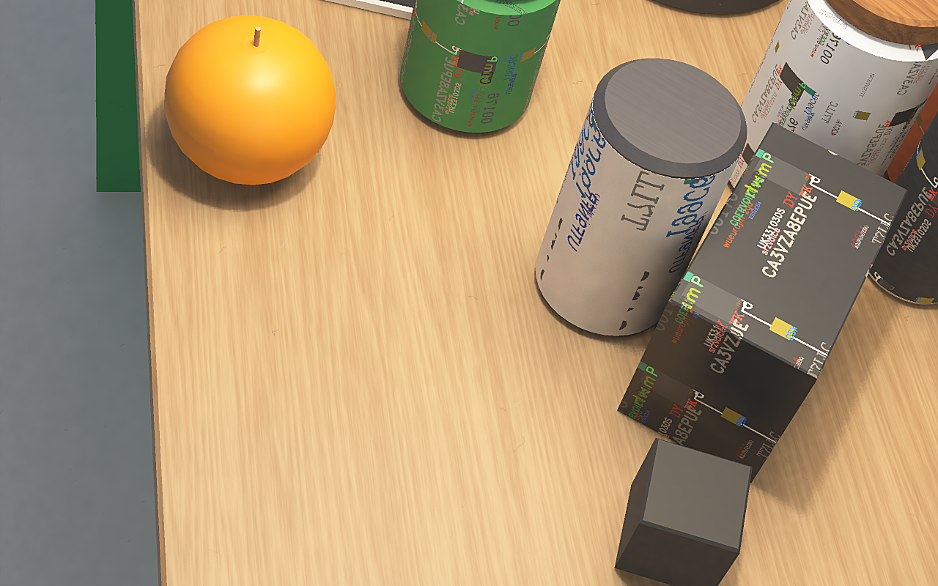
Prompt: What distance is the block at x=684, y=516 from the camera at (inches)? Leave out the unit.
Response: 25.7

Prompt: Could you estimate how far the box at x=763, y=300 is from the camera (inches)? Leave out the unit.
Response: 26.4

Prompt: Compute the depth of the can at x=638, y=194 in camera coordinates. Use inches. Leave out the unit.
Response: 26.4

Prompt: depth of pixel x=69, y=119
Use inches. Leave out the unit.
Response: 75.2

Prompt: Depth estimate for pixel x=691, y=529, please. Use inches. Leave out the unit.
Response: 25.6

